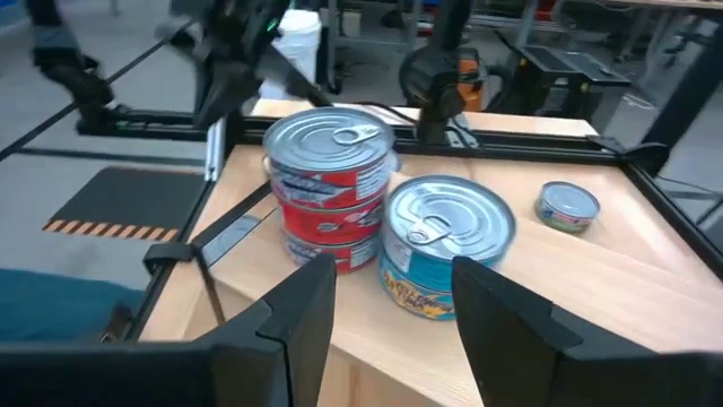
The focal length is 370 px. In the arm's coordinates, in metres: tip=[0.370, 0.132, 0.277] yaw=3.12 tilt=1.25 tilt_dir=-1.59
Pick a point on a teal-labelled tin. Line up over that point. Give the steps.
Teal-labelled tin: at (449, 244)
Going straight down, the gripper lands: below the image
Offset right in the image ≈ 0.039 m
Offset up in the image ≈ 0.085 m
Image right, in the arm's axes = (cos(yaw), sin(yaw)) = (cos(3.12), sin(3.12)) = (-1.000, 0.022)
Image up, in the arm's axes = (-sin(yaw), cos(yaw)) = (-0.022, -1.000)
Move = offset right × image right + offset up × image up = 0.039 × (-1.000, 0.022) + 0.085 × (-0.022, -1.000) = (-0.041, -0.084) m
Target = tip + move = (0.370, 0.132) + (-0.041, -0.084) = (0.329, 0.048) m
Length of the move = √((-0.041)² + (-0.084)²) = 0.093 m
Lined up to begin with (within 0.02 m)? 0.093 ≥ 0.02, so no
